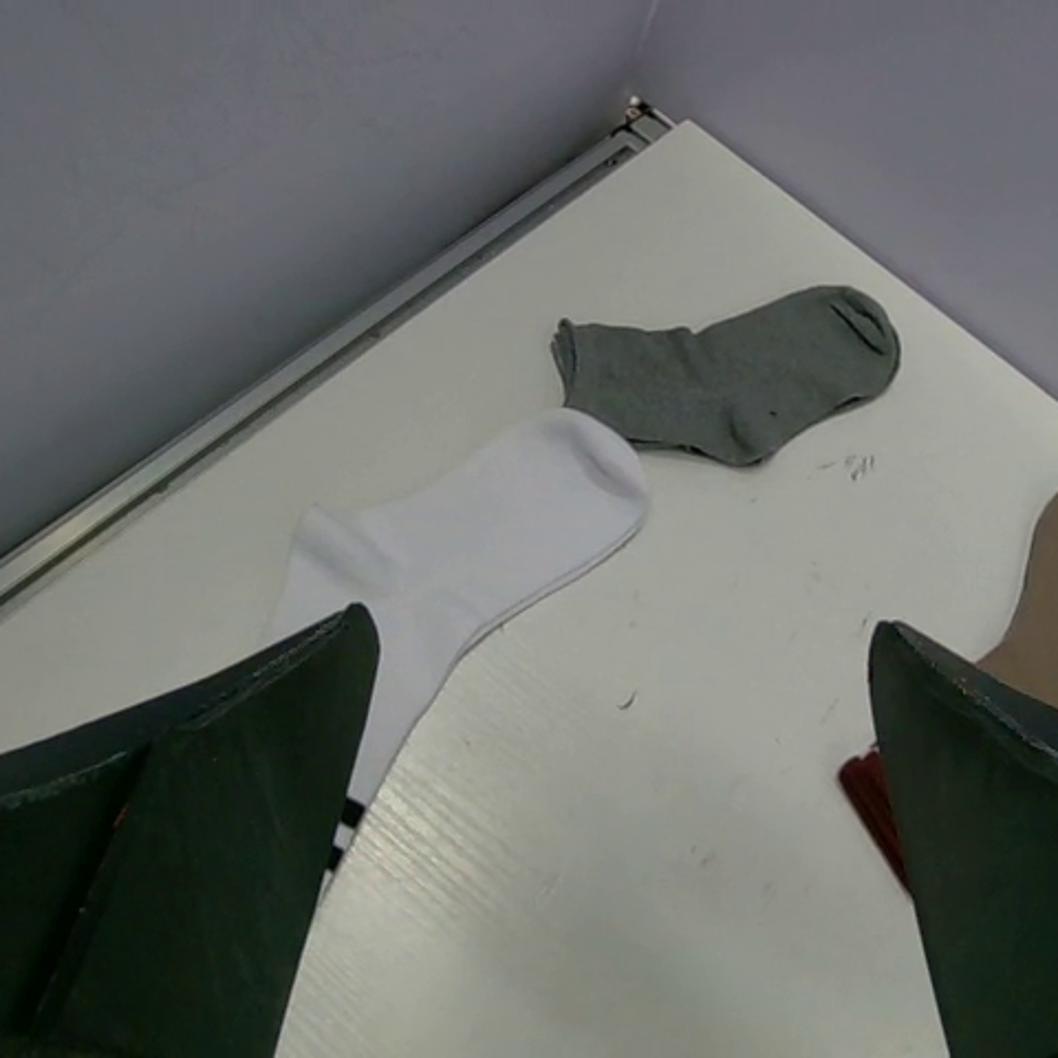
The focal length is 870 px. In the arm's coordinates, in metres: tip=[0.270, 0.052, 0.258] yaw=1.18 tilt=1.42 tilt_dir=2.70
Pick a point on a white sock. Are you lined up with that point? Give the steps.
White sock: at (446, 560)
Where the gripper would land if it went straight down: (437, 865)
Error right in the picture: about -0.016 m
Error up in the picture: about 0.135 m
Picture right, in the arm's axes = (cos(yaw), sin(yaw)) = (cos(1.18), sin(1.18)) = (0.381, 0.925)
Picture up, in the arm's axes = (-sin(yaw), cos(yaw)) = (-0.925, 0.381)
Move = error right * picture right + error up * picture up = -0.016 * (0.381, 0.925) + 0.135 * (-0.925, 0.381) = (-0.131, 0.037) m
New position = tip + move = (0.270, 0.052) + (-0.131, 0.037) = (0.139, 0.089) m
Length of the move = sqrt((-0.131)^2 + 0.037^2) = 0.136 m
Lined up (within 0.02 m)? 0.136 >= 0.02, so no
